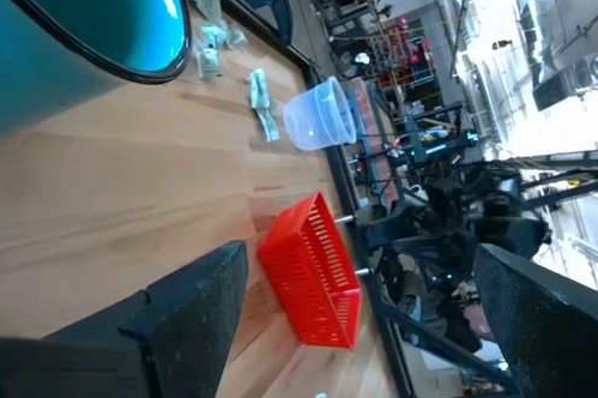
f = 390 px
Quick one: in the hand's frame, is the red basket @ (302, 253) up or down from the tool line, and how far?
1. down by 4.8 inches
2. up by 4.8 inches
1. down by 4.8 inches
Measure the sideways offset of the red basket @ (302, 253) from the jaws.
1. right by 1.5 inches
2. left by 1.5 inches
2. left by 1.5 inches
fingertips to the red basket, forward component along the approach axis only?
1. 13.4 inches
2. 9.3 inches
2. 9.3 inches
